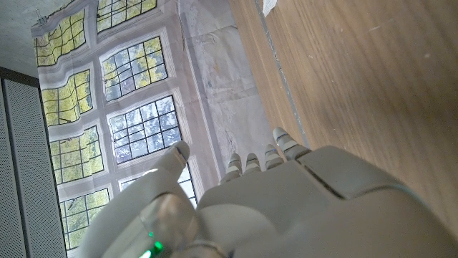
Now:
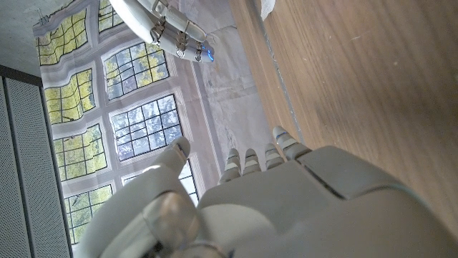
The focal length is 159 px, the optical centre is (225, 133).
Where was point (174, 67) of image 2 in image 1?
[172, 67]
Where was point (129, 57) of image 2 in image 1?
[127, 58]
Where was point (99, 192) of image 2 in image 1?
[96, 196]
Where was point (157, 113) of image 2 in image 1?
[155, 115]
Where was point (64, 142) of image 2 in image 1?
[61, 144]
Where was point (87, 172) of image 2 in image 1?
[84, 175]
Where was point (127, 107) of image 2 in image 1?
[126, 109]
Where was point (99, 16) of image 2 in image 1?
[98, 16]
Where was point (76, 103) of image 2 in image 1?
[73, 105]
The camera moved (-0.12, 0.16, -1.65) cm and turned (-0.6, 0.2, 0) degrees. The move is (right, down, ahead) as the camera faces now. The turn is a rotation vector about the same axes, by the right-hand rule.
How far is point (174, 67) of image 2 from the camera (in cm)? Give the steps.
In image 1: (172, 67)
Lens distortion: small, but non-square pixels can throw off triangulation
Estimated depth: about 60.4 cm
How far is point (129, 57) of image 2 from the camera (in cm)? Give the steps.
In image 1: (127, 58)
Lens distortion: small, but non-square pixels can throw off triangulation
Estimated depth: about 63.7 cm
